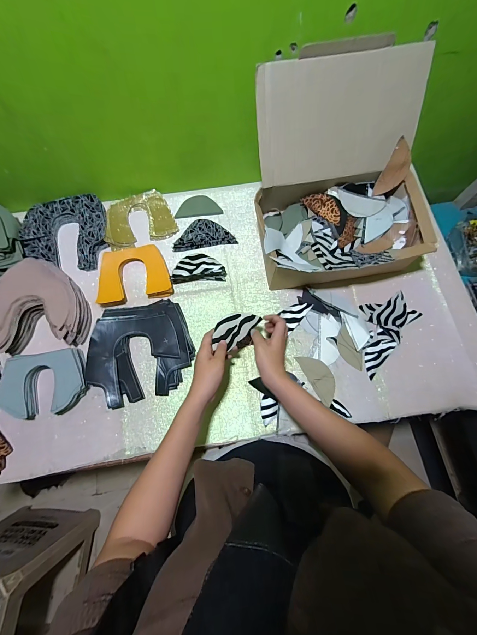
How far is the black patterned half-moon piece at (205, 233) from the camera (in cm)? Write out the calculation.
Edges: (172, 249), (237, 240)
Actual size: about 15.8 cm
Size in the image = sqrt((237 - 172)^2 + (249 - 240)^2) = 66 px
Focal length: about 270 px
Distance from the camera = focal length * actual size / size in the image = 270 * 15.8 / 66 = 64.6 cm
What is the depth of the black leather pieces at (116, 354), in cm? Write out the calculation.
Edges: (86, 354), (195, 354)
Actual size: about 22.4 cm
Size in the image = 195 - 86 = 109 px
Distance from the camera = focal length * actual size / size in the image = 270 * 22.4 / 109 = 55.5 cm
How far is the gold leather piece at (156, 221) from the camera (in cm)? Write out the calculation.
Edges: (105, 238), (174, 217)
Actual size: about 17.4 cm
Size in the image = sqrt((174 - 105)^2 + (238 - 217)^2) = 72 px
Distance from the camera = focal length * actual size / size in the image = 270 * 17.4 / 72 = 65.2 cm
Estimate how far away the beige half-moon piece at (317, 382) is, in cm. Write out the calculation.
Edges: (298, 356), (329, 407)
Actual size: about 12.3 cm
Size in the image = sqrt((329 - 298)^2 + (407 - 356)^2) = 60 px
Distance from the camera = focal length * actual size / size in the image = 270 * 12.3 / 60 = 55.4 cm
